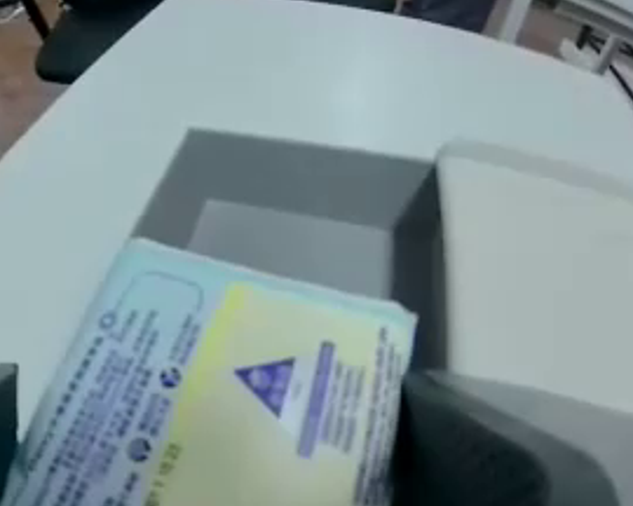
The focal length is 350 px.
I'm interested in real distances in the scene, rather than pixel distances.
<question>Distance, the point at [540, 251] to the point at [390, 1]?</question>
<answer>1355 millimetres.</answer>
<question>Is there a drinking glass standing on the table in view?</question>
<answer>No, there is no drinking glass in view on the table.</answer>
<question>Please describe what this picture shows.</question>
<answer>A light blue and yellow package with printed text is positioned over an open grey box on a white table, with dark gripper parts visible at the edges of the view.</answer>
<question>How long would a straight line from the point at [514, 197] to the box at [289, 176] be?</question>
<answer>103 millimetres.</answer>
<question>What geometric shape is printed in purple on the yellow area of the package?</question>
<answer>A purple triangle is printed on the yellow area.</answer>
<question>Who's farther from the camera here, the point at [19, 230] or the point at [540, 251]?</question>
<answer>The point at [19, 230].</answer>
